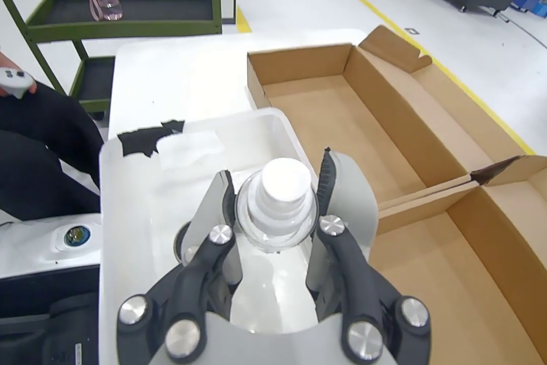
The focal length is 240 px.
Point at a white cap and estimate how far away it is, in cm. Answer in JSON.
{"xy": [280, 195], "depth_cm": 9.6}
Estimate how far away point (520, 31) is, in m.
2.487
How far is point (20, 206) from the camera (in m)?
0.485
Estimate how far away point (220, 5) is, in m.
0.853
